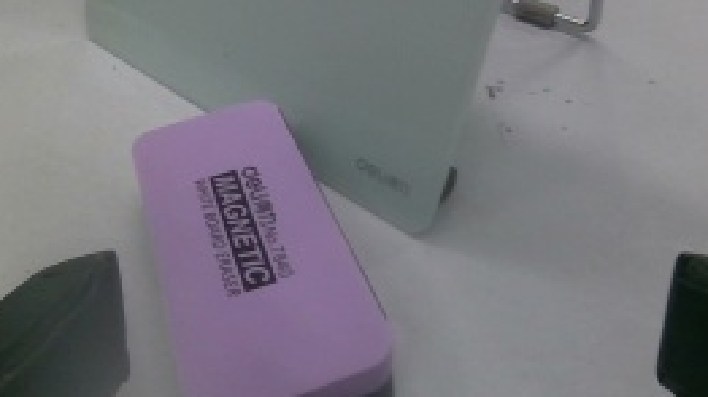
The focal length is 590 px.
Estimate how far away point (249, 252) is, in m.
0.157
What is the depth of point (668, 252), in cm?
18.0
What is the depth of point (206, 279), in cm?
15.2
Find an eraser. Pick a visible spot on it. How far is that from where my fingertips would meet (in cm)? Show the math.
Where the fingertips would meet: pixel (383, 268), depth ≈ 11.2 cm
Eraser: pixel (276, 320), depth ≈ 14.3 cm
Forward = object depth - fingertip depth = 14.3 - 11.2 = 3.1 cm
Right of the fingertips ≈ -2.3 cm
Down from the fingertips ≈ 1.4 cm
Straight-line distance = sqrt(forward^2 + right^2 + down^2) = sqrt(3.1^2 + (-2.3)^2 + 1.4^2) = 4.1 cm
